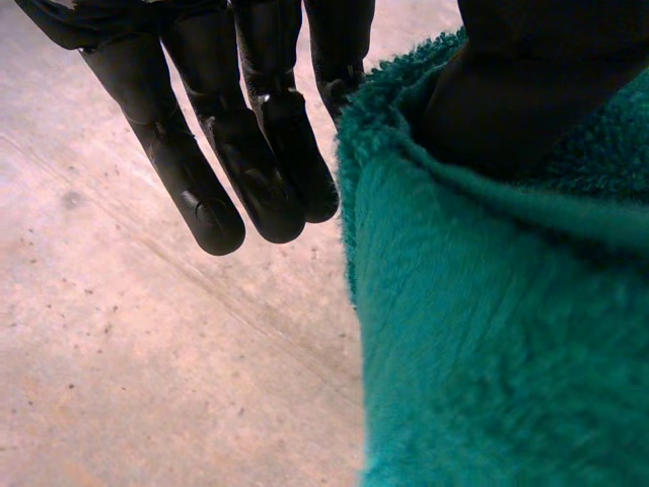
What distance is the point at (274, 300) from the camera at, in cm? 76.3 centimetres
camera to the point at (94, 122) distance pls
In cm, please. 94.0 centimetres
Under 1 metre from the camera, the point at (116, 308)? Yes
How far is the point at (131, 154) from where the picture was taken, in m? 0.901 metres
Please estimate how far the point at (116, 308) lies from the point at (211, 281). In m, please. 0.177 metres
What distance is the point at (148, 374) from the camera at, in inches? 26.9 inches
